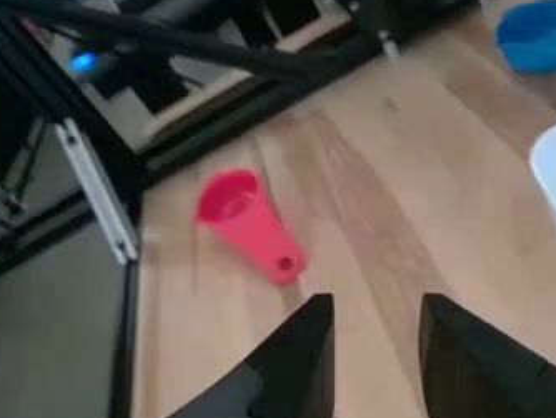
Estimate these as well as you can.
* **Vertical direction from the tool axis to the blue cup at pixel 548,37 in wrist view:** Up
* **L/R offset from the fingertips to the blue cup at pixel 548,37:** Right by 0.16 m
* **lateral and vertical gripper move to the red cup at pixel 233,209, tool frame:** Left by 0.09 m, down by 0.09 m
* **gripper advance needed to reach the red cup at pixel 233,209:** 0.33 m
